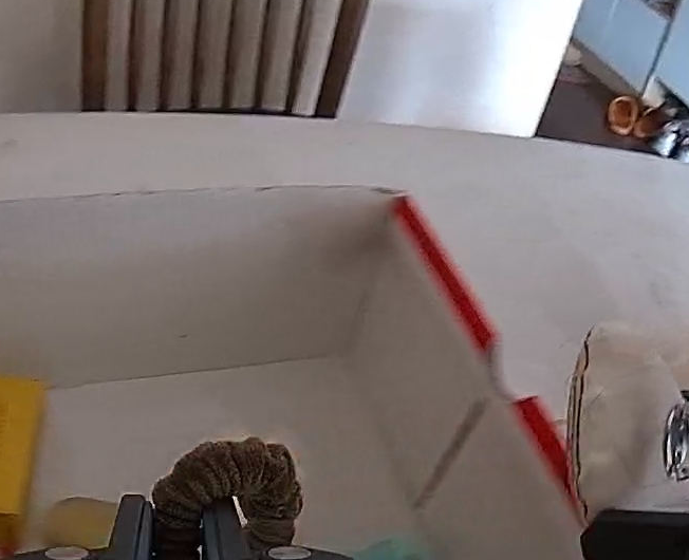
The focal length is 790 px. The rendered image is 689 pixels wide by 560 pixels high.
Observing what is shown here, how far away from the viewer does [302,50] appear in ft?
4.101

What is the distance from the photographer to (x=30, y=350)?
1.121 feet

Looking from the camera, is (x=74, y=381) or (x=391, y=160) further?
(x=391, y=160)

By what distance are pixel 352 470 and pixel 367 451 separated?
0.60 inches

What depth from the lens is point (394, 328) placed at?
0.381 m

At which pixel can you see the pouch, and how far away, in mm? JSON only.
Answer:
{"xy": [622, 406], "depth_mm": 187}

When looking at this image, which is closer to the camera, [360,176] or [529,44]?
[360,176]

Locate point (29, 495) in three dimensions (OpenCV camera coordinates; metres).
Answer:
(-0.131, 0.091, 0.305)

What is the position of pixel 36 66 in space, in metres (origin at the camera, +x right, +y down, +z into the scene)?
(-0.478, -0.349, 1.162)

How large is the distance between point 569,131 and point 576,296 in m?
2.274

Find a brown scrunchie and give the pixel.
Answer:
(235, 465)

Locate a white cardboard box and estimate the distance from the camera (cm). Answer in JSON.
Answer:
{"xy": [75, 211], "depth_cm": 30.8}

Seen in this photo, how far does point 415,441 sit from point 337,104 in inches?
39.77

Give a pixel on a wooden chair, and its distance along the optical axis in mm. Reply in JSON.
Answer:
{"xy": [224, 3], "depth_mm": 1161}

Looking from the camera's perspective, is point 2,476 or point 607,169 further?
point 607,169

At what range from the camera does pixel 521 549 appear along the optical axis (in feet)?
0.963

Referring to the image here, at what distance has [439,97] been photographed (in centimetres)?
152.0

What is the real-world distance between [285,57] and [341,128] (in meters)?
0.672

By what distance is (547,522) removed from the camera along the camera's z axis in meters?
0.277

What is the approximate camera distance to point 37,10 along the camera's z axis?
1101 mm

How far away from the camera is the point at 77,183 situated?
1.614 feet
